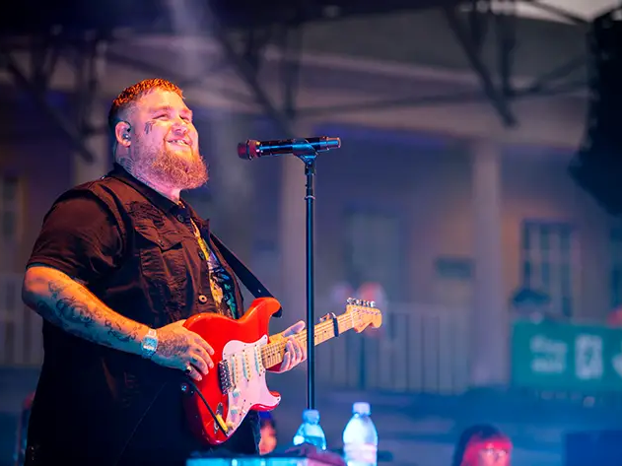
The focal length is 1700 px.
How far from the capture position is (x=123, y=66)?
996 inches

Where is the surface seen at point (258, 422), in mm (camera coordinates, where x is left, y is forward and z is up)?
(230, 7486, -835)

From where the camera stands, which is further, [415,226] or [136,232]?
[415,226]

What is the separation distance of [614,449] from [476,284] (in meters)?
17.2

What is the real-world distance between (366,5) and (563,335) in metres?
5.89

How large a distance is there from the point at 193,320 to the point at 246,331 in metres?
0.63

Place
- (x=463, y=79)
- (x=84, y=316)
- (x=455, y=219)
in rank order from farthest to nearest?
(x=455, y=219)
(x=463, y=79)
(x=84, y=316)

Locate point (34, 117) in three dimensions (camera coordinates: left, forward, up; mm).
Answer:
(4559, 27943, 1898)

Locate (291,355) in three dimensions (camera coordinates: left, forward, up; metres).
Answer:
(0.09, 7.73, -0.56)

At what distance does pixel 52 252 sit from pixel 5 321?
1884 cm

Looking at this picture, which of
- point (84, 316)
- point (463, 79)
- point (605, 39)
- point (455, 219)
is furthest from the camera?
point (455, 219)

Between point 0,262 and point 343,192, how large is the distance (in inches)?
278

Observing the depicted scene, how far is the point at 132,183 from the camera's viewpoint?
700 centimetres

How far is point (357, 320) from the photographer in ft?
29.2

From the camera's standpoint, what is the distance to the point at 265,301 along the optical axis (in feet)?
24.7

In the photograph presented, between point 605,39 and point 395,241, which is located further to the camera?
point 395,241

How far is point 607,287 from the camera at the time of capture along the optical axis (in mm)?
32843

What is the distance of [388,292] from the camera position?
103 ft

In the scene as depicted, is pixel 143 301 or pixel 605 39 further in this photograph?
pixel 605 39

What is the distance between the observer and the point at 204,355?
641 cm

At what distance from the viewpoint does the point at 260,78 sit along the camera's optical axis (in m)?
26.4

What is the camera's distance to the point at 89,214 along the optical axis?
6.42 m

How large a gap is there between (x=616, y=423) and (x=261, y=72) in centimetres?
932
